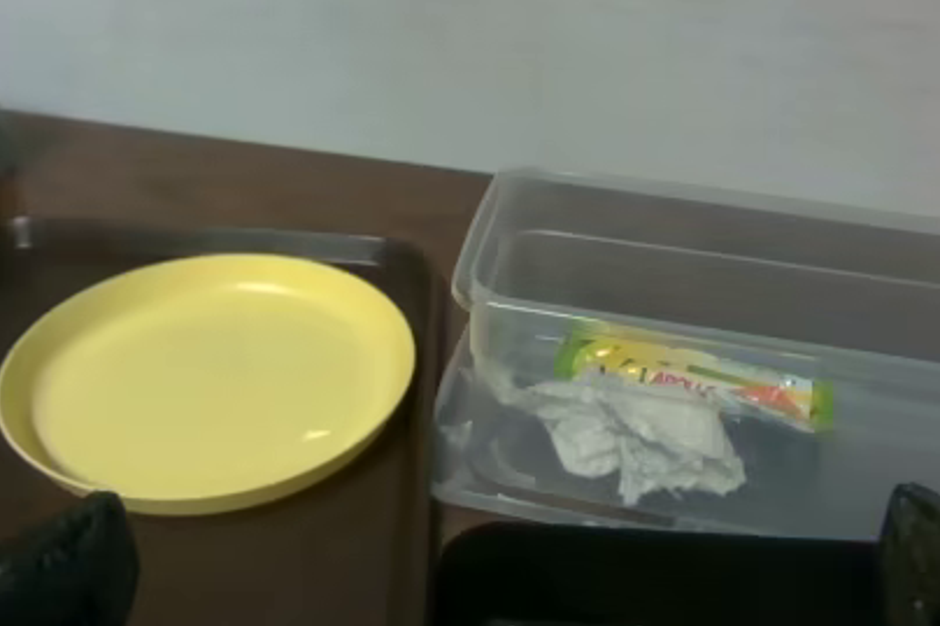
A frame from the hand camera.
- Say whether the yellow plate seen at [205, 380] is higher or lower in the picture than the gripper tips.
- In the picture, the yellow plate seen at [205, 380] appears higher than the gripper tips.
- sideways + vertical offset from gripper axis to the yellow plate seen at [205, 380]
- Move the gripper 0.141 meters left and 0.126 meters down.
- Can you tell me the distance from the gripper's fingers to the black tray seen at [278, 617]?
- Estimated at 0.204 meters.
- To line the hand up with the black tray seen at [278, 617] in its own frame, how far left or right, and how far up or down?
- The sideways and vertical offset from the gripper's axis to the black tray seen at [278, 617] is 0.076 meters left and 0.147 meters down.
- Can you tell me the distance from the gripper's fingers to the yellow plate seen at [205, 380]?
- Estimated at 0.308 meters.
